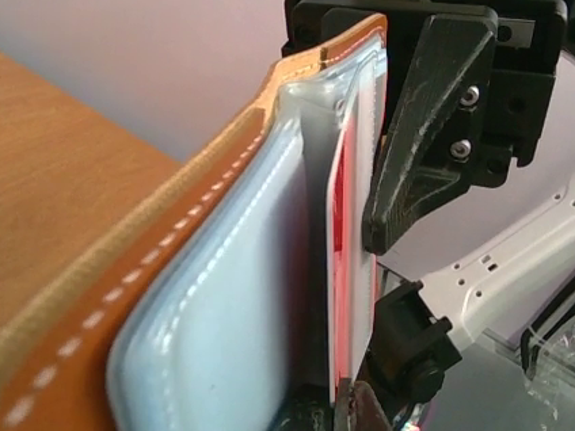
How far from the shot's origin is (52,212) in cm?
57.3

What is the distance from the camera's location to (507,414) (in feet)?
2.126

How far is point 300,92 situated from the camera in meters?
0.093

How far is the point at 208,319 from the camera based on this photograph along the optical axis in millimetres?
66

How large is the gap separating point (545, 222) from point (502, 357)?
382 millimetres

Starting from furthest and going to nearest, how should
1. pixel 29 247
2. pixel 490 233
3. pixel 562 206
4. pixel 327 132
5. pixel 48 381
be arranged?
pixel 490 233, pixel 29 247, pixel 562 206, pixel 327 132, pixel 48 381

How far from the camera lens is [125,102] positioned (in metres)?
0.794

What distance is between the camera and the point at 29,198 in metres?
0.574

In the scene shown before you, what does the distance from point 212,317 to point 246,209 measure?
0.016 meters

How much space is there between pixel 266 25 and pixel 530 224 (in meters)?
0.435

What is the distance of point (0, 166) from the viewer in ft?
1.947

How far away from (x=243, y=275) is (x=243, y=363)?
13 mm

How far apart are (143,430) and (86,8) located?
2.667 ft

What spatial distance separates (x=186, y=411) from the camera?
0.063 meters

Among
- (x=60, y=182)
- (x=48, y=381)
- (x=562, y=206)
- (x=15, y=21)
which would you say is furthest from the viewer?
(x=15, y=21)

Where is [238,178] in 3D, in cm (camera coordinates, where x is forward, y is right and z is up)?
(8.0, -0.7, 0.5)

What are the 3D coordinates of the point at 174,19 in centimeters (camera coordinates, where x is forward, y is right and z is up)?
(73.3, -15.2, 26.5)

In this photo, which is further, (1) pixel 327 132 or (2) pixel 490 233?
(2) pixel 490 233

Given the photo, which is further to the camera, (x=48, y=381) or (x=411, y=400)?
(x=411, y=400)

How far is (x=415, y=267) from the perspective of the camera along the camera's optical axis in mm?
802

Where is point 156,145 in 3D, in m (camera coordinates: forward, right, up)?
(0.807, -0.193, 0.104)

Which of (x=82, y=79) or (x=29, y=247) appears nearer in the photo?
(x=29, y=247)
